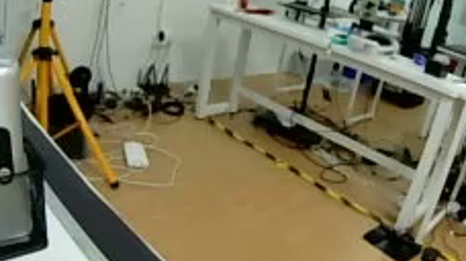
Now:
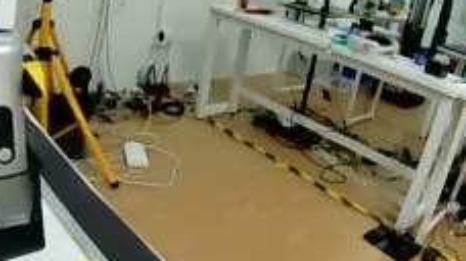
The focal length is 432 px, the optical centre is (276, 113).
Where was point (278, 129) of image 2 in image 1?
[278, 129]
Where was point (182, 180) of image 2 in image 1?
[182, 180]
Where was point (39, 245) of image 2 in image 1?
[41, 245]
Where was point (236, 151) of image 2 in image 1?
[235, 151]
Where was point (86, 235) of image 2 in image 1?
[86, 235]
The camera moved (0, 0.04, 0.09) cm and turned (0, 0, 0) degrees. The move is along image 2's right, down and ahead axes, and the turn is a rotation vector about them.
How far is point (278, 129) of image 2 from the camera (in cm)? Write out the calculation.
In image 1: (278, 129)
Lens distortion: small
Without the rotation = (278, 129) rotated by (0, 0, 0) degrees = (278, 129)
Parallax in x = 278 - 278 = 0 px, too small to triangulate
Estimated depth ≈ 284.6 cm
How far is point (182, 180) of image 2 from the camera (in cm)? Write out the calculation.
In image 1: (182, 180)
Lens distortion: small
Without the rotation = (182, 180) rotated by (0, 0, 0) degrees = (182, 180)
Parallax in x = 182 - 182 = 0 px, too small to triangulate
Estimated depth ≈ 206.0 cm
